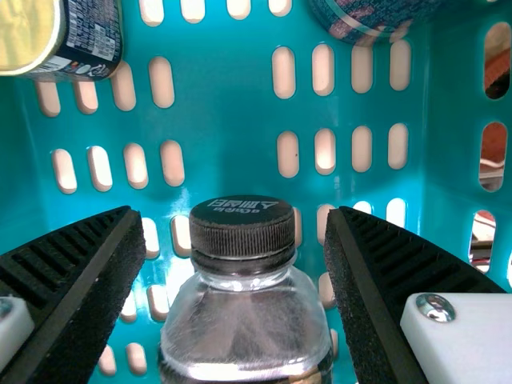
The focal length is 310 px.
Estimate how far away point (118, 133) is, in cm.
14.8
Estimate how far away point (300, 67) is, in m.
0.143
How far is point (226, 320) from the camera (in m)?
0.105
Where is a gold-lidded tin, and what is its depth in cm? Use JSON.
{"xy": [54, 40], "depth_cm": 9.2}
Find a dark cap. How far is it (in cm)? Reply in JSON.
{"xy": [242, 235], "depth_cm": 10.1}
